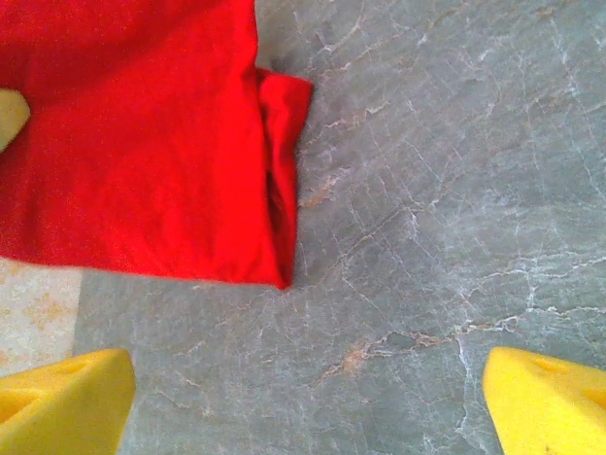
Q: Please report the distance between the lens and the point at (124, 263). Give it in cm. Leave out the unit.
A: 26
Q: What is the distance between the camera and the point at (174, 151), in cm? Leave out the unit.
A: 26
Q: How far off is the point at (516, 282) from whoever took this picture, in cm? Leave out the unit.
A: 15
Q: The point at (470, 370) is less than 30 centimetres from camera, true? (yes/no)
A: Yes
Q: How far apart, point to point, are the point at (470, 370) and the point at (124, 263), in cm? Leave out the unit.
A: 22
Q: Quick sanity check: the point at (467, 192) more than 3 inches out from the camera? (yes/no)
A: Yes
